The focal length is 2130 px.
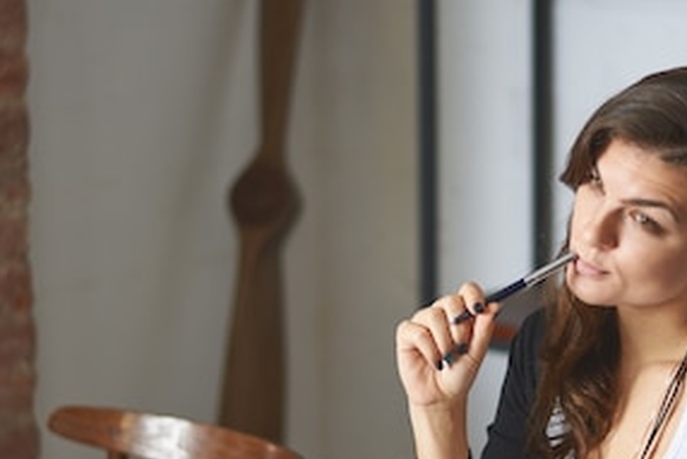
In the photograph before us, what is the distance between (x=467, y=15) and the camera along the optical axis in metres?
3.90

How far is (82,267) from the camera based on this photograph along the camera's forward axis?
148 inches

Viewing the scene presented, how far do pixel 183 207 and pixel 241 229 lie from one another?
0.14 m

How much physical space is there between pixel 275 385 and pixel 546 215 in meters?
0.65

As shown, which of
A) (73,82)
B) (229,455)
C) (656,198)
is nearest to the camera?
(656,198)

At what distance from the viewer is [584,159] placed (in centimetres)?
204

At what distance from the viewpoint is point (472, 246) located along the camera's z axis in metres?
3.98

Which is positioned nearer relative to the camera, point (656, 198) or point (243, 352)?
point (656, 198)

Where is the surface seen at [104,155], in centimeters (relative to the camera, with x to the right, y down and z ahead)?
(-42, -13, 376)

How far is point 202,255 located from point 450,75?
569mm

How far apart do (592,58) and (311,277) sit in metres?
0.80

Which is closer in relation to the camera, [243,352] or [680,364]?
[680,364]

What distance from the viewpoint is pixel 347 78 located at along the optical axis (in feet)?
13.4

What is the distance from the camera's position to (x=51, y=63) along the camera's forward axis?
3.65 meters

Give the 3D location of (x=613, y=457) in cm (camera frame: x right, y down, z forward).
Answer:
(27, 23, 211)

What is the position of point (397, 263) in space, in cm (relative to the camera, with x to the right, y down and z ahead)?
(10, 6, 408)

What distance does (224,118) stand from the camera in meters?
3.96

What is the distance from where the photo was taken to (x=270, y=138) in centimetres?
398

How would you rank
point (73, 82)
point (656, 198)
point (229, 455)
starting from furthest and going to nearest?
point (73, 82) > point (229, 455) > point (656, 198)

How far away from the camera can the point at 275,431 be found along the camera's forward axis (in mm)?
4107

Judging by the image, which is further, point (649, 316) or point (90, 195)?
point (90, 195)

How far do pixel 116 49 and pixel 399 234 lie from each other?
26.4 inches

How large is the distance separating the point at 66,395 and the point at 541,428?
5.79 feet
